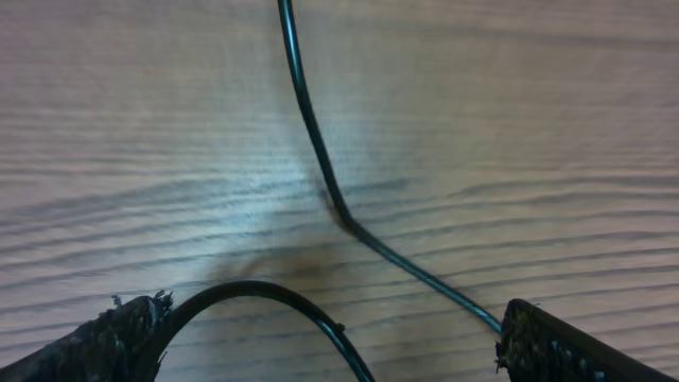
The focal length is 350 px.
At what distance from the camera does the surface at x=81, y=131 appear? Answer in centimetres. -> 16.4 centimetres.
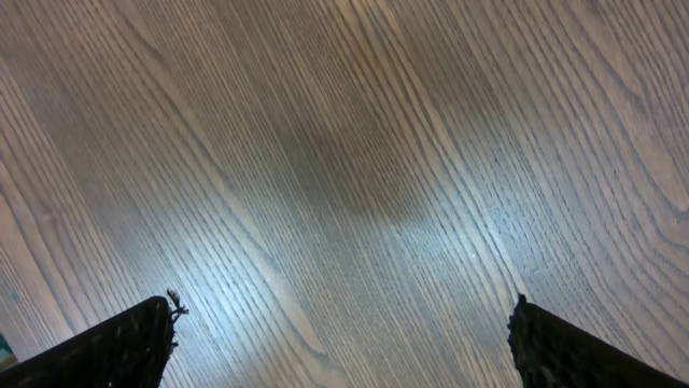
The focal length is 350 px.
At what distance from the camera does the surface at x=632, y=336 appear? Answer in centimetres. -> 25.5 centimetres.
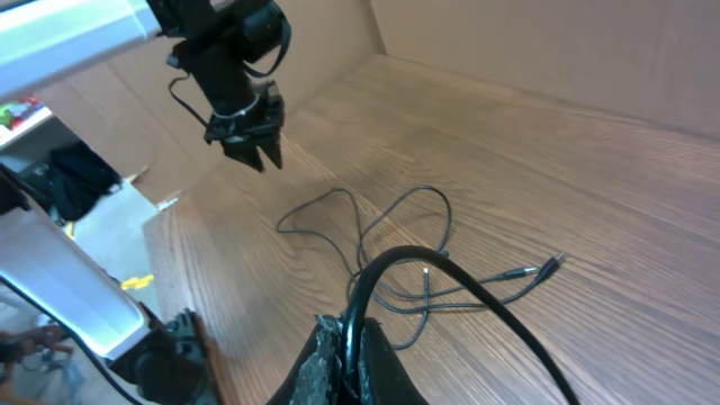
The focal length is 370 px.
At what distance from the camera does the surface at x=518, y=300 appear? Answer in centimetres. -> 45.1 centimetres.
